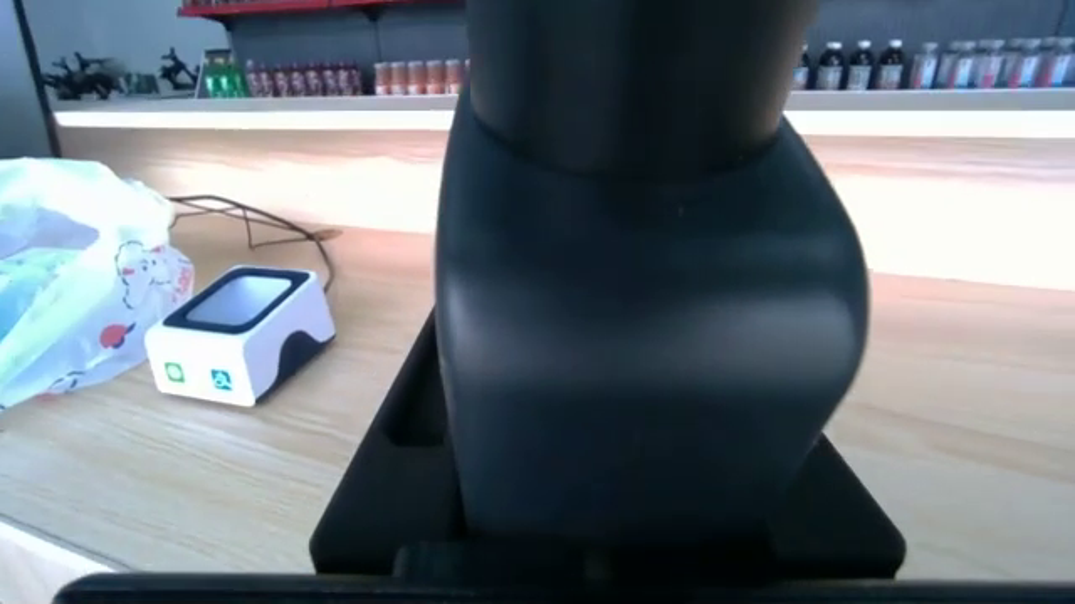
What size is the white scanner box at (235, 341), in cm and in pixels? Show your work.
Physical span ≈ 14.4 cm
Edges: (167, 392), (317, 282)
Span in the image = sqrt((317 - 167)^2 + (392 - 282)^2) = 186 px
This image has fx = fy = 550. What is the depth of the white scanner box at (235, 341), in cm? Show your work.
Distance from the camera = focal length * physical span / span in the image = 550 * 14.4 / 186 = 42.6 cm
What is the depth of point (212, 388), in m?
0.425
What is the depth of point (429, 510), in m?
0.074
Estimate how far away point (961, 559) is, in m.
0.281
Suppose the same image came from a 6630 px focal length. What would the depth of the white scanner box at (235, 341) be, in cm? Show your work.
Distance from the camera = focal length * physical span / span in the image = 6630 * 14.4 / 186 = 513.3 cm
